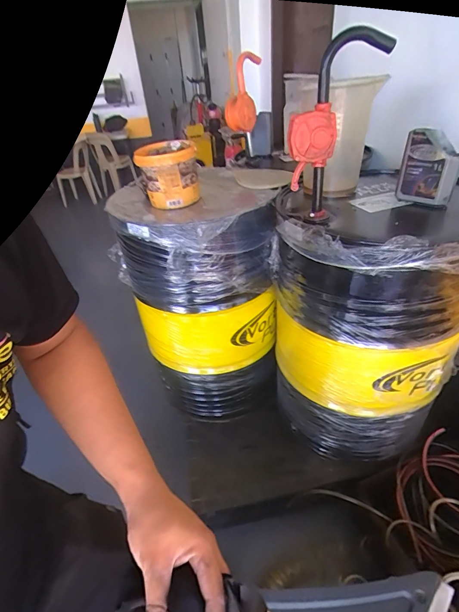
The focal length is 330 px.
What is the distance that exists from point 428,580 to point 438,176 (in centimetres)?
79.7

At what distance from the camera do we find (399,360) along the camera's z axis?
2.789 ft

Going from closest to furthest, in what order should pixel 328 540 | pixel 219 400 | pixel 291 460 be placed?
pixel 328 540 < pixel 291 460 < pixel 219 400

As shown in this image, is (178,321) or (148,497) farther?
(178,321)

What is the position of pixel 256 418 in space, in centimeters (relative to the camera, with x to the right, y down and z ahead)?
(11.1, 45.7, 133.5)

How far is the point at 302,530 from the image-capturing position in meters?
1.077

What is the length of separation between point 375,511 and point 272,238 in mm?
861

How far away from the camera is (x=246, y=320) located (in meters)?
1.107

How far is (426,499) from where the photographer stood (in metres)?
0.995

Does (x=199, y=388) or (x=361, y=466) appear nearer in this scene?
(x=361, y=466)

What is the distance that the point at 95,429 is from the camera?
1.261 feet

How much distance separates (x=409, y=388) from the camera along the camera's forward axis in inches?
36.86

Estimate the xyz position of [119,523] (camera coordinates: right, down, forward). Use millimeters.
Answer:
(-214, 422, 638)

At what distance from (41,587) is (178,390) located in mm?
872

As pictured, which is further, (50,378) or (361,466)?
(361,466)

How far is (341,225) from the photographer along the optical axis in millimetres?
791

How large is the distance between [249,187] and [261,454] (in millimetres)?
950

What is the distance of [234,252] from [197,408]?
69.5cm

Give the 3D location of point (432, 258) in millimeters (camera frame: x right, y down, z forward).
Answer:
(418, -99, 677)

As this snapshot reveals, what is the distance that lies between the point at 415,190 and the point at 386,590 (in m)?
0.836

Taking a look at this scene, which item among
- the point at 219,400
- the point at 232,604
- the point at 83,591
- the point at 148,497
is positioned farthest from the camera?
the point at 219,400

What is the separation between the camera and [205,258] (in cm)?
94.1

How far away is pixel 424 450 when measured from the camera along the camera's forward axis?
108.4 cm
